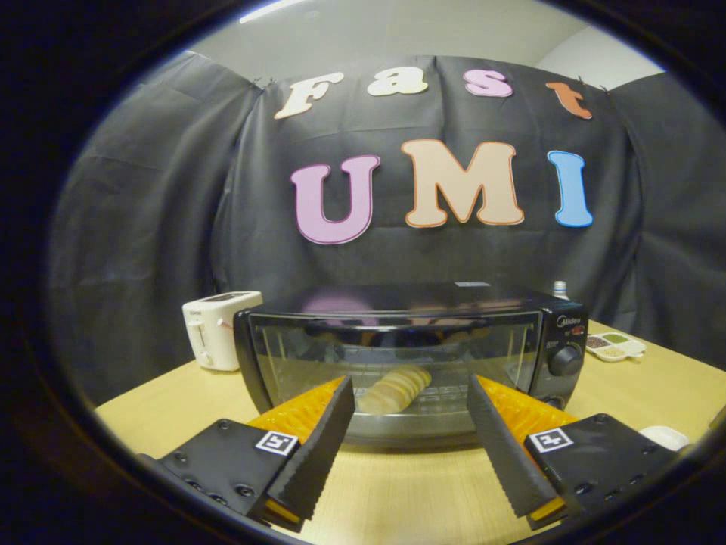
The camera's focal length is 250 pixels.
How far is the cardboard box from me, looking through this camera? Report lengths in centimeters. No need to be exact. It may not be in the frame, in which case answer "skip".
skip
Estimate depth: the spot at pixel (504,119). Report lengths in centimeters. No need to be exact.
56 cm
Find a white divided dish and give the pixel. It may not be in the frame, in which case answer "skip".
(613,346)
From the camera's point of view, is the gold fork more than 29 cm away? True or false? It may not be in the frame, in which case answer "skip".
skip
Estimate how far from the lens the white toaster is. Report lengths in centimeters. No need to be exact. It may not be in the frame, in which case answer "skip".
40 cm
